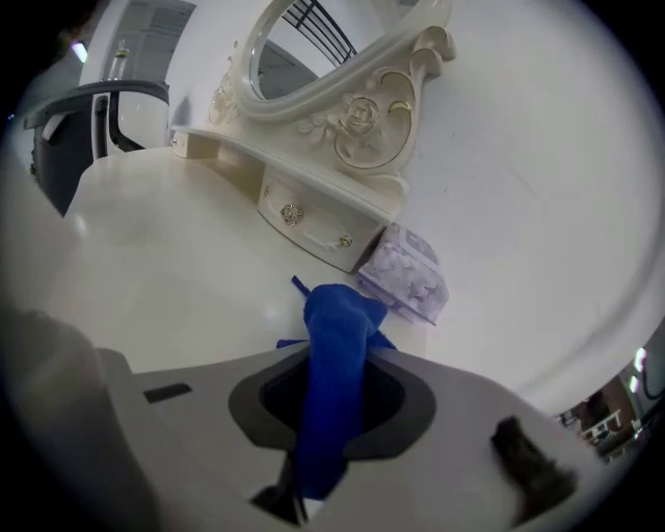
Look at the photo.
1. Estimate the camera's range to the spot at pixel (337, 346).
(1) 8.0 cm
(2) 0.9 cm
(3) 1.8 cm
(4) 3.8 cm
(1)
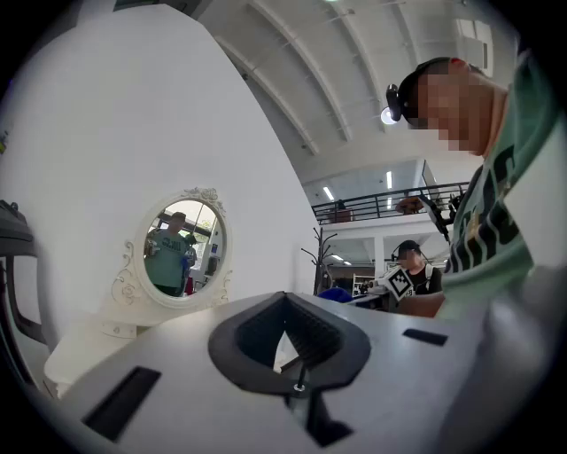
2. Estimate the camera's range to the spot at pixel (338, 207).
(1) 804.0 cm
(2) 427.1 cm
(2)
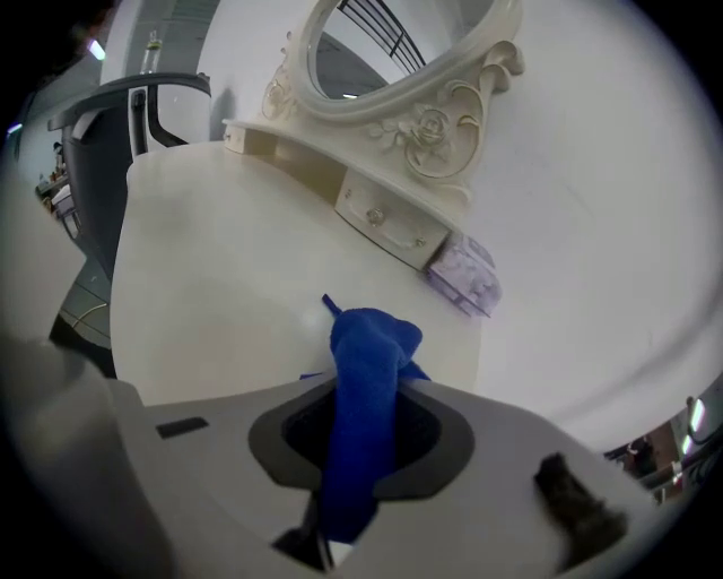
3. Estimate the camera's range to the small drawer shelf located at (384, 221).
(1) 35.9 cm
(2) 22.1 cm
(2)
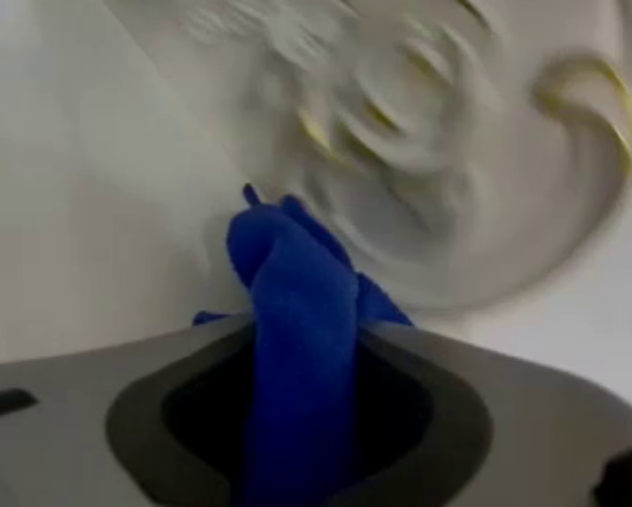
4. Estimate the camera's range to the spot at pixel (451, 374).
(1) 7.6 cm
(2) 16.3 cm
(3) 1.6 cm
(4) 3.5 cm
(1)
